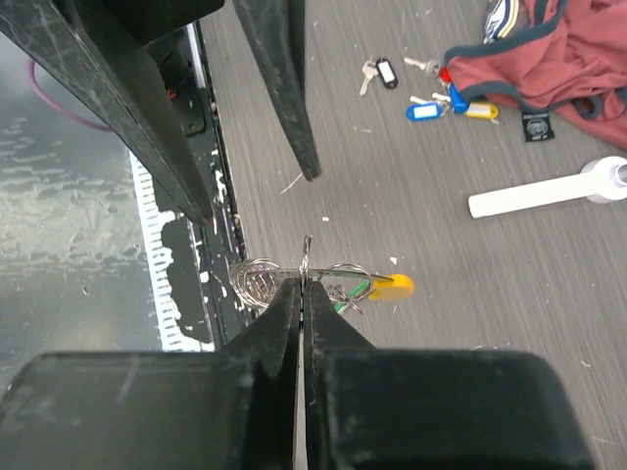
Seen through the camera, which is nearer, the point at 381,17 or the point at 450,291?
the point at 450,291

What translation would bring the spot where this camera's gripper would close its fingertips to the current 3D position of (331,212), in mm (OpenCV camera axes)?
(34, -54, 378)

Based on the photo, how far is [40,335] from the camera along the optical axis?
0.525 meters

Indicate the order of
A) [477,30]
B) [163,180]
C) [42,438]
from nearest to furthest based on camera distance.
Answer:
[42,438] < [163,180] < [477,30]

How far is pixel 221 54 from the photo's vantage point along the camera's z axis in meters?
0.568

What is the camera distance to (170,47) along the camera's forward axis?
0.497 metres

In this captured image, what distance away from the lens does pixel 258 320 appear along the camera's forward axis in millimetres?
99

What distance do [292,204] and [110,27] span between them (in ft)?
1.374

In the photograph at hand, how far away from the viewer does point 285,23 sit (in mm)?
104

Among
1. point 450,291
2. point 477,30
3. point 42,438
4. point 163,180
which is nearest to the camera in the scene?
point 42,438

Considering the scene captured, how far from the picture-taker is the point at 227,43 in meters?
0.570

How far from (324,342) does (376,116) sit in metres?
0.506

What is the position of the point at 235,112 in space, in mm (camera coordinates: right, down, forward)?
(-105, -184, 555)

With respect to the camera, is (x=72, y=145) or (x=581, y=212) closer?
(x=581, y=212)

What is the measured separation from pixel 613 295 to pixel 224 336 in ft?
1.674

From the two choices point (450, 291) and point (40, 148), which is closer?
point (450, 291)

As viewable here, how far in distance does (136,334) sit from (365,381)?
0.552 meters

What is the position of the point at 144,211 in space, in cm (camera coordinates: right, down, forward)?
(-23.1, -3.9, 54.1)

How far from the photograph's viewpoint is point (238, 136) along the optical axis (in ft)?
1.802

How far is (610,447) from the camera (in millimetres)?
469

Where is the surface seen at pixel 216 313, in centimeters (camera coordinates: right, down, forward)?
(-12.4, 10.0, 51.7)

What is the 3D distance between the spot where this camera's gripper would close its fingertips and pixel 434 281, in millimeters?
398

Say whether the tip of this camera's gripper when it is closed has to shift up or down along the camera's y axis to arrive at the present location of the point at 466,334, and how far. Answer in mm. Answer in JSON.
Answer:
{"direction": "down", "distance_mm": 105}

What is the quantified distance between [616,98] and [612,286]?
0.244 meters

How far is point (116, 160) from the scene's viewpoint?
0.553m

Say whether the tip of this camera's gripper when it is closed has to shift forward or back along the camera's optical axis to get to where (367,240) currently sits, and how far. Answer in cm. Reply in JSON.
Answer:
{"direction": "forward", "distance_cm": 37.0}

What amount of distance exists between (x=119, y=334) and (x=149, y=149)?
48.1 centimetres
